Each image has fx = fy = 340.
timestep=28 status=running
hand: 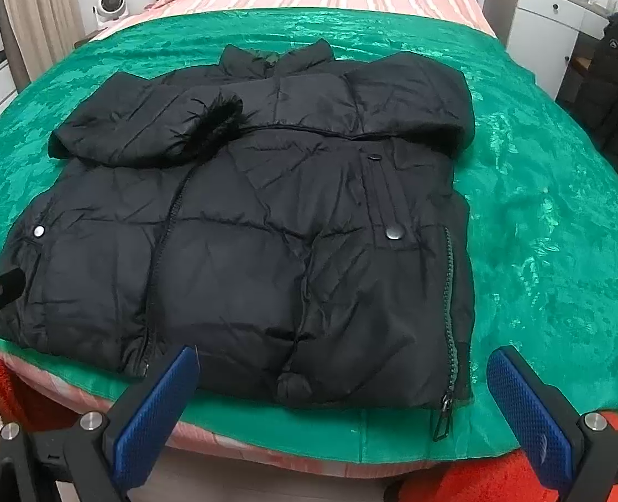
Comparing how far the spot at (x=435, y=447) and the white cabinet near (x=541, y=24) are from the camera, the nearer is the spot at (x=435, y=447).
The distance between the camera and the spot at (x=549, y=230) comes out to 32.0 centimeters.
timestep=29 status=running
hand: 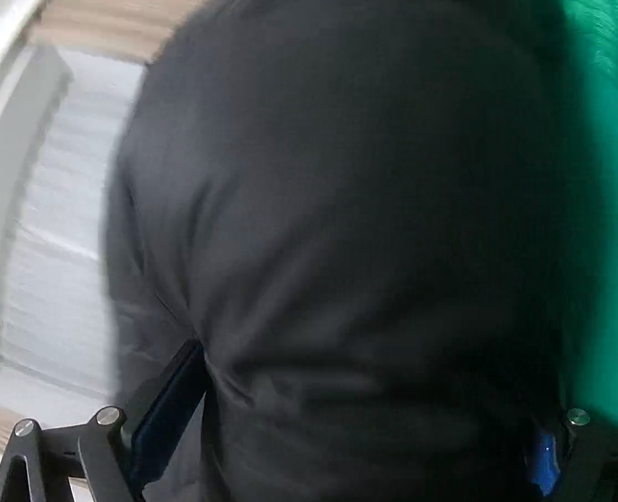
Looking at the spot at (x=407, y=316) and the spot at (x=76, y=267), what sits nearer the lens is the spot at (x=407, y=316).
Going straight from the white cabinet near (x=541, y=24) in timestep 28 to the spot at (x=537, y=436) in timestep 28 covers 199.8 centimeters.
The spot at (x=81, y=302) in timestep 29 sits 226.2 centimeters from the camera.
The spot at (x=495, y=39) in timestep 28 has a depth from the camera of 91.9 centimeters.
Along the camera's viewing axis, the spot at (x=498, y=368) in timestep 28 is 9.2 centimeters out.
